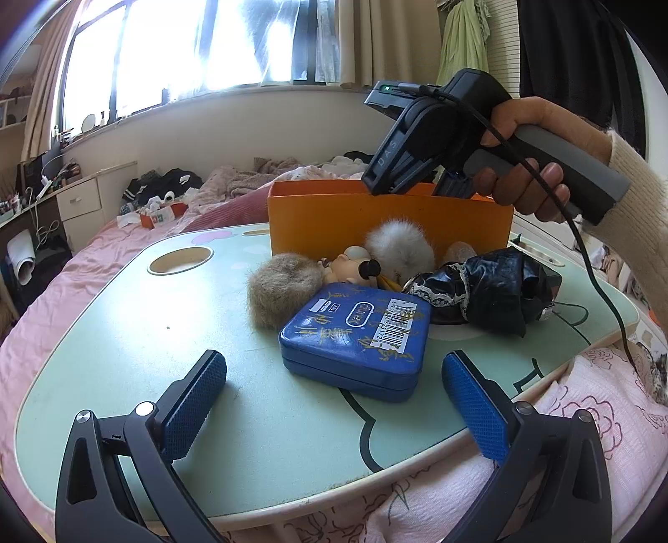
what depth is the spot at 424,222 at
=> 19.6 cm or so.
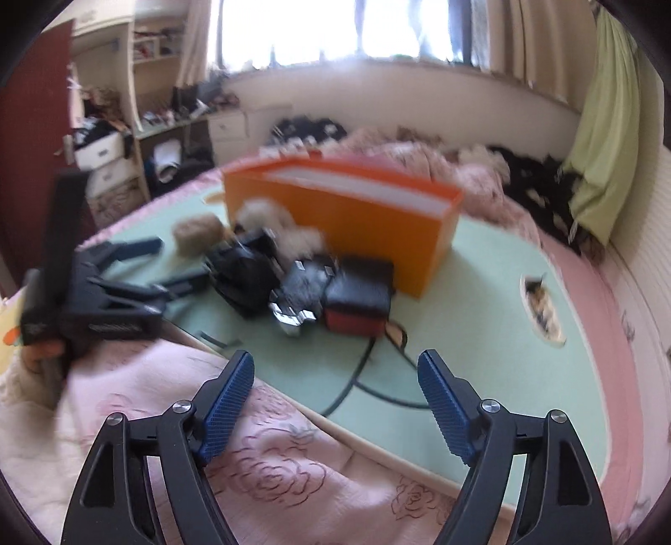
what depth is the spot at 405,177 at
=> 28.7 cm or so.
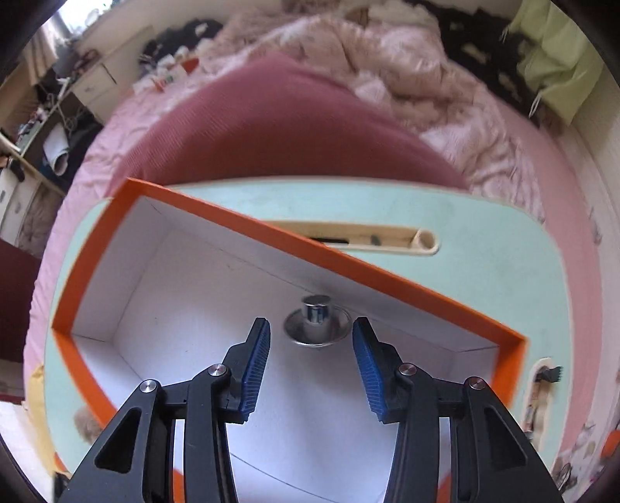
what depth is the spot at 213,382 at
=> 6.6 cm or so.
